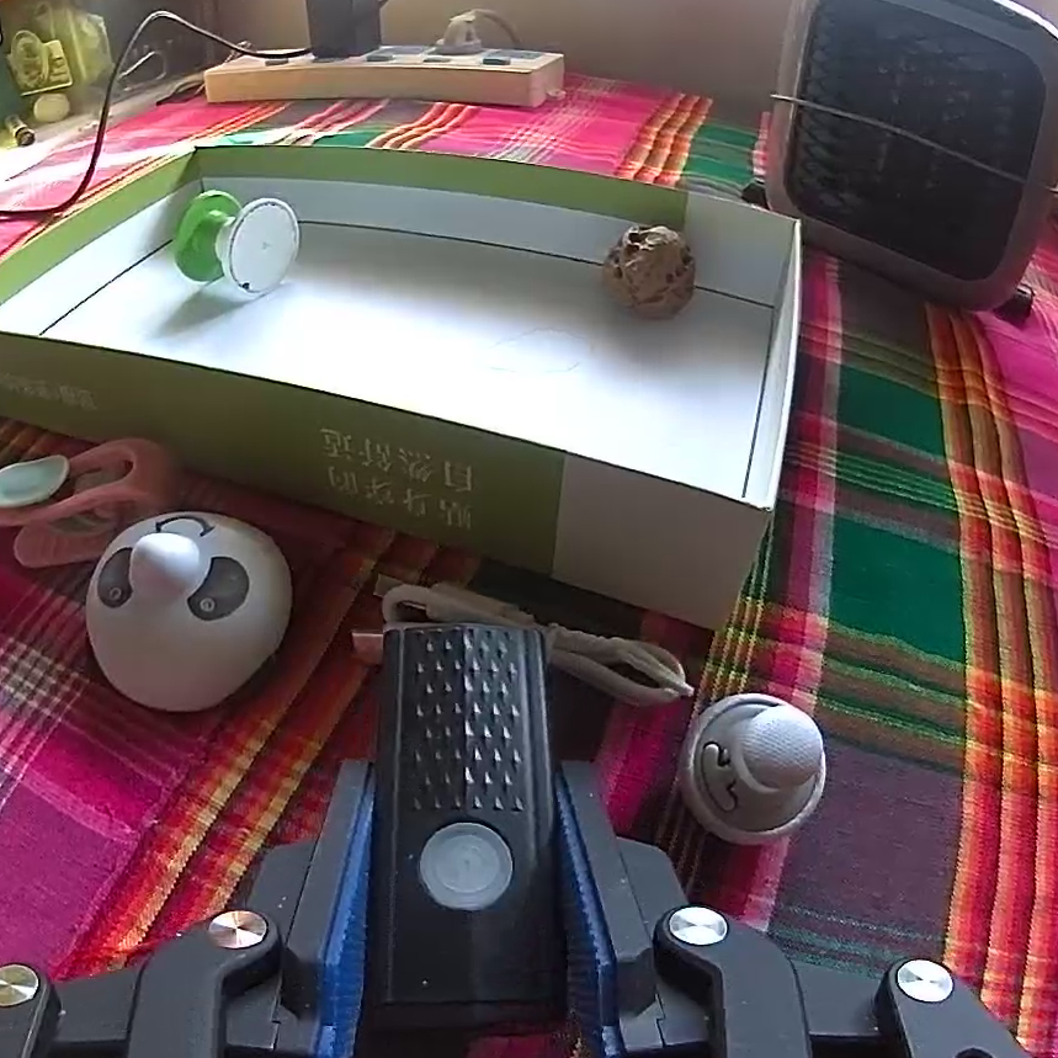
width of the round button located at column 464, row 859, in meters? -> 0.013m
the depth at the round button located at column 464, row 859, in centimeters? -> 10.3cm
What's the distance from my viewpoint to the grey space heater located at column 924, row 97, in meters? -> 0.191m
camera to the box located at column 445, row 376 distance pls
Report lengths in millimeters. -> 206mm
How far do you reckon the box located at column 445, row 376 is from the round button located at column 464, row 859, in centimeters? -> 14.3cm
